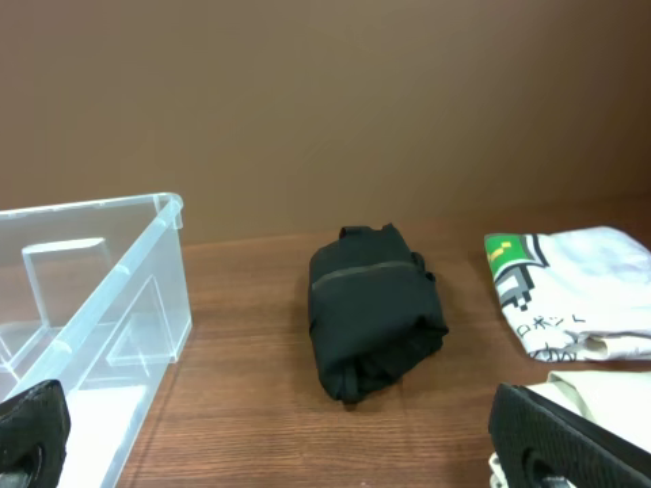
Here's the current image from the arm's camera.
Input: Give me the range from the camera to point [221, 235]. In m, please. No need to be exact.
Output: 0.63 metres.
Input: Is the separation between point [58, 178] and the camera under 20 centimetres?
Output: Nope.
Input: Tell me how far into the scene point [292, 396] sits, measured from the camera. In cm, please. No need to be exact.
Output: 35 centimetres.
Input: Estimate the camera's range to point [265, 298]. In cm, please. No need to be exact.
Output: 48 centimetres.
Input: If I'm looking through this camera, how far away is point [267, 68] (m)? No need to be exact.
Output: 0.53 metres.
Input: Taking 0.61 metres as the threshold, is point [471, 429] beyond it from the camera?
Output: Nope.
